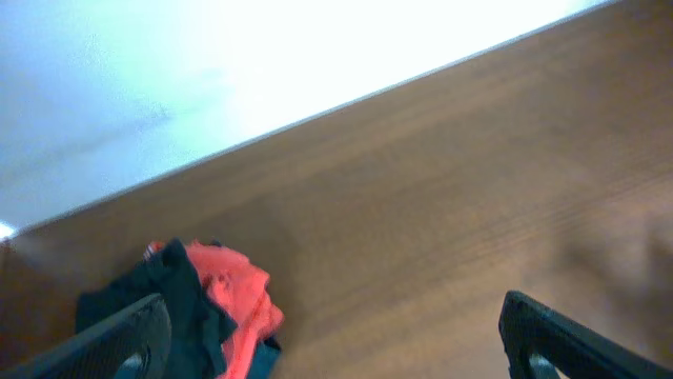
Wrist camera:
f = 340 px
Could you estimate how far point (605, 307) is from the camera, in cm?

43.2

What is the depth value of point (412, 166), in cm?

60.5

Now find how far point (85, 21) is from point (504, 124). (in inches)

26.9

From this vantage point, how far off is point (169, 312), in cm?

36.8

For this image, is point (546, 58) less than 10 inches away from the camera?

No.

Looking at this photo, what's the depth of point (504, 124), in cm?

62.3

